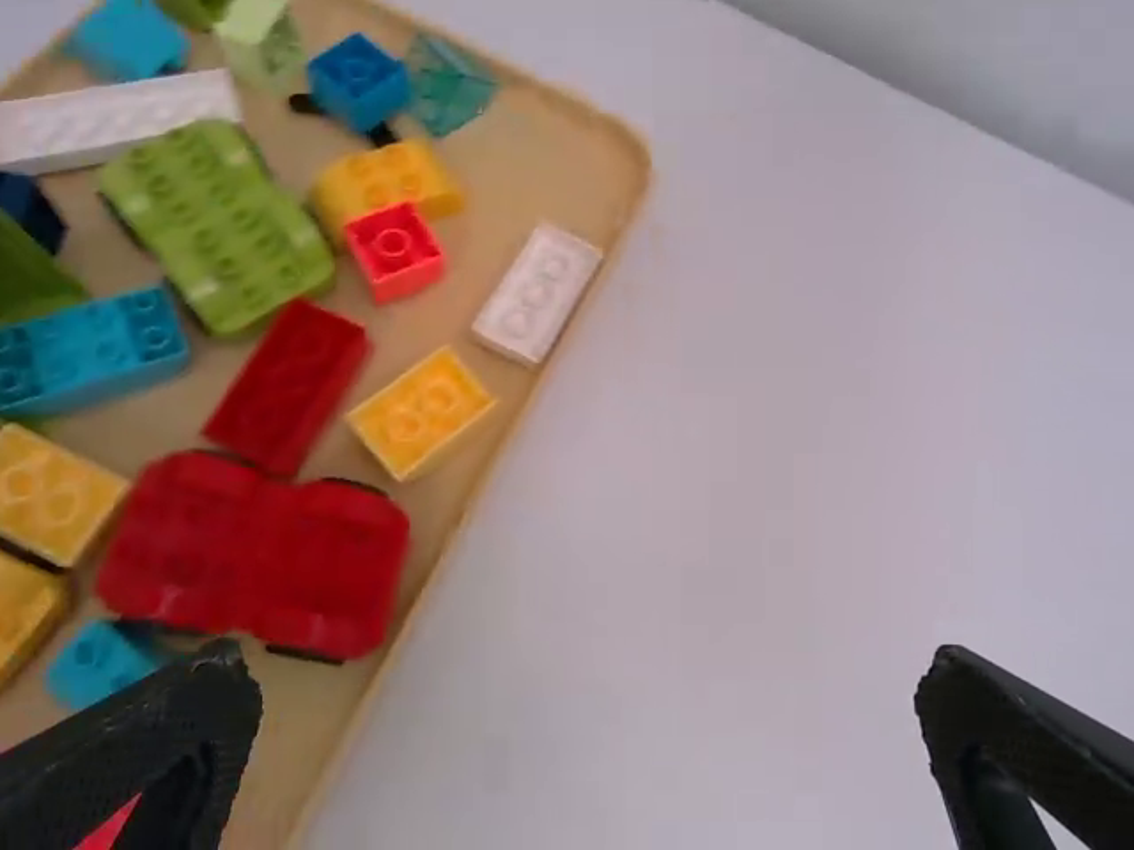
Input: Which horizontal direction does the rounded yellow block near (387, 183) take toward the wooden tray near (619, 156) in this image, right or left?
Output: right
Input: Horizontally in the image, is the small red brick near (394, 252) on the left or the right of the wooden tray near (619, 156)?
Output: left
Input: If the studded yellow brick near (420, 411) were picked up and set down at the wooden tray near (619, 156), which way would it have moved across the image: left or right?
Output: right
